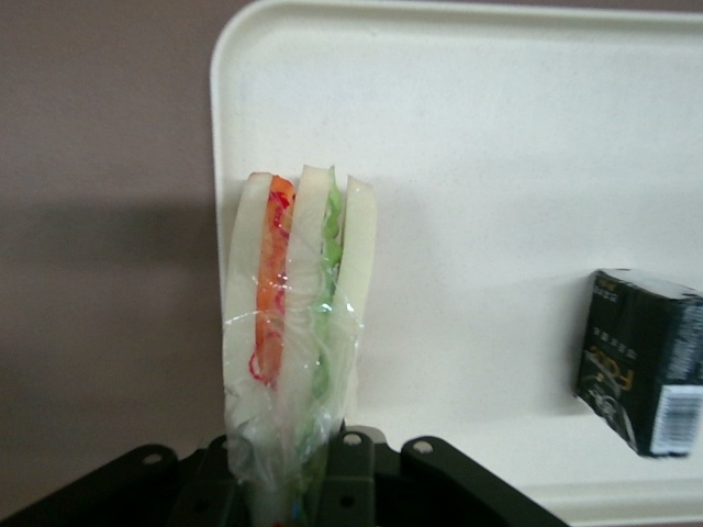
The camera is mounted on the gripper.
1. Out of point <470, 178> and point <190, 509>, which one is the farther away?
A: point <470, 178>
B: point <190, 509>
A
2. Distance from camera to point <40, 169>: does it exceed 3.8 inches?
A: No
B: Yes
B
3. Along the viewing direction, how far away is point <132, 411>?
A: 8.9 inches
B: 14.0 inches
A
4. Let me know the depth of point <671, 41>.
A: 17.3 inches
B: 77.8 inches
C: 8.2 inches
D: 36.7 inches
C
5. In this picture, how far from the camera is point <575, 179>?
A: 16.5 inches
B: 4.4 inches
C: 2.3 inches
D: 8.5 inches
D
